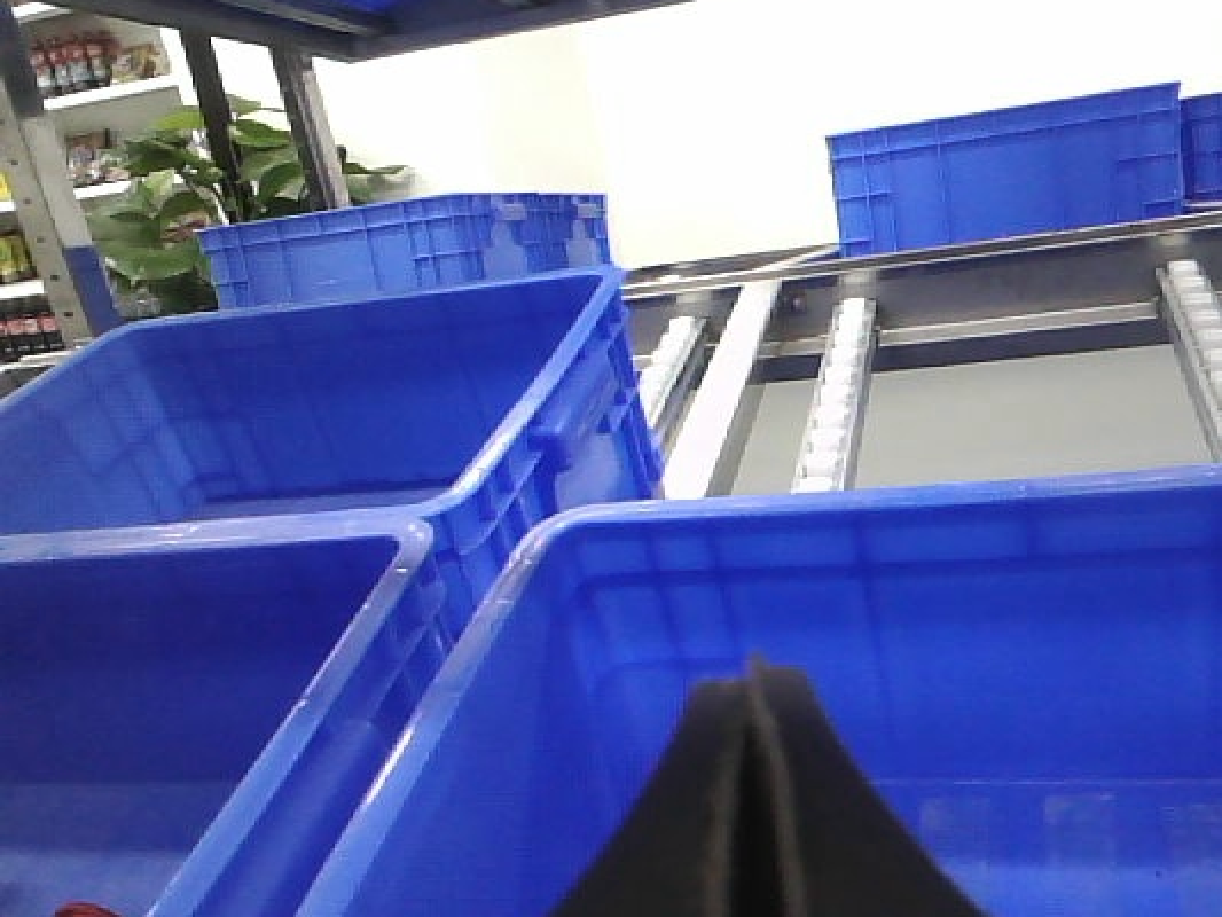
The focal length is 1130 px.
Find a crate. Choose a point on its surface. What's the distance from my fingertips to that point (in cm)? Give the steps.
Where the fingertips would meet: pixel (755, 760), depth ≈ 11.7 cm
Crate: pixel (455, 237), depth ≈ 160.3 cm
Ahead = object depth - fingertip depth = 160.3 - 11.7 = 148.6 cm
Right of the fingertips ≈ -38.8 cm
Down from the fingertips ≈ -33.4 cm
Distance = sqrt(ahead^2 + right^2 + down^2) = sqrt(148.6^2 + (-38.8)^2 + (-33.4)^2) = 157.2 cm
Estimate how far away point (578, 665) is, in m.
0.508
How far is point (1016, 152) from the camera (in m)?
1.421
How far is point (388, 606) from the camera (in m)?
0.466
